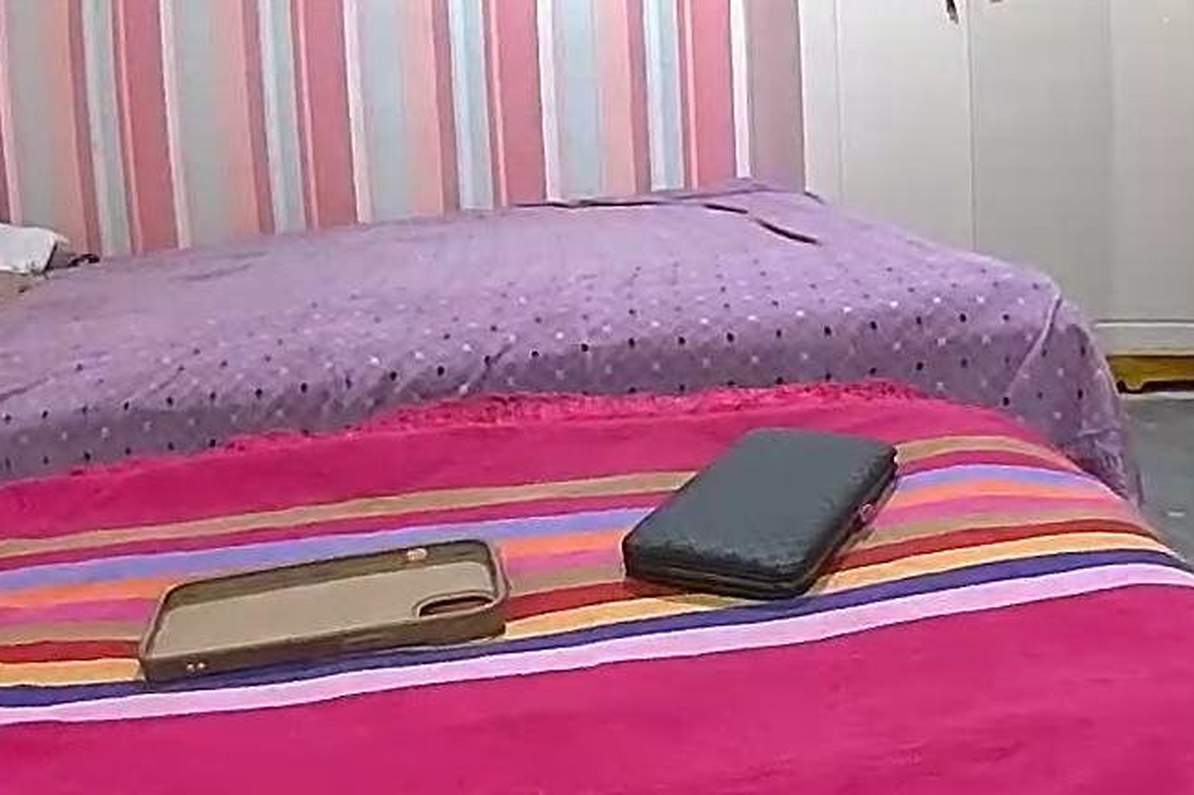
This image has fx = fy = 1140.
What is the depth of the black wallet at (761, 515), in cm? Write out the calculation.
Real span ~ 9.8 cm
Endpoints: (646, 515), (874, 515)
Apparent span = 874 - 646 = 228 px
Distance = focal length * real span / apparent span = 1140 * 9.8 / 228 = 49.0 cm
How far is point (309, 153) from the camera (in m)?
2.81
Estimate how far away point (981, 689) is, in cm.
36.3
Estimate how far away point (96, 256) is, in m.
2.66
